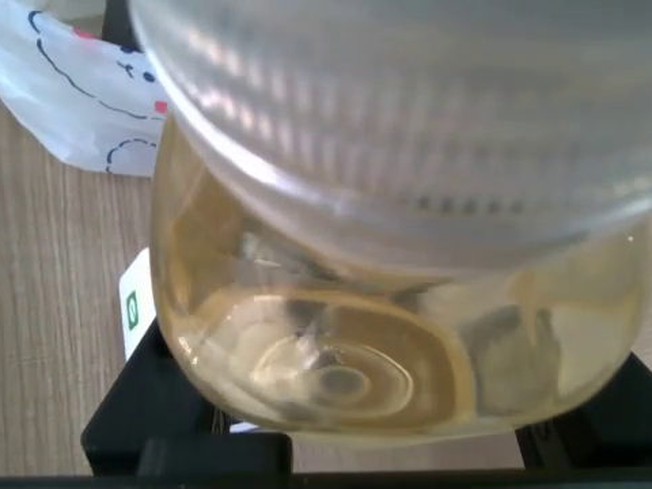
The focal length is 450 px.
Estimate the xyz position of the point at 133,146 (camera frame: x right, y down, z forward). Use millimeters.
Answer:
(-115, -59, 262)

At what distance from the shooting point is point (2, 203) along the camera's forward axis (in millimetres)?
215

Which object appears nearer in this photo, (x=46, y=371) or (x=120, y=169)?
(x=46, y=371)

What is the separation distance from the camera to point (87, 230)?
23.2cm

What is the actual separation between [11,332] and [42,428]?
0.147ft

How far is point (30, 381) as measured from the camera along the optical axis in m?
0.191

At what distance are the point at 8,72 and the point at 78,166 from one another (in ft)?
0.182

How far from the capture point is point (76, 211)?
233 millimetres

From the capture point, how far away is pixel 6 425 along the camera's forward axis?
0.590 feet

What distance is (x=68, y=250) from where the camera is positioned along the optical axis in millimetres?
223

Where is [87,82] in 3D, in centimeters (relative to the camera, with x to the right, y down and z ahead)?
(-11.9, -8.1, 21.8)

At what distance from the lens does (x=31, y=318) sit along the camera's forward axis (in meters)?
0.201

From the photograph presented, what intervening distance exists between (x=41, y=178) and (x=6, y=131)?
3.2 centimetres

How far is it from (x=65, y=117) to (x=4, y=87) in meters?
0.034

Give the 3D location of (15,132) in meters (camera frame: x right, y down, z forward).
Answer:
(-0.166, -0.060, 0.233)

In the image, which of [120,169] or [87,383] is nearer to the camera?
[87,383]

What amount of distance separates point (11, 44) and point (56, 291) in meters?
0.122

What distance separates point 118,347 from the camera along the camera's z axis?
21.5 centimetres

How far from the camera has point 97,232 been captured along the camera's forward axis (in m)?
0.234

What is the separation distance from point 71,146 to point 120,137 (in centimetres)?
2.6
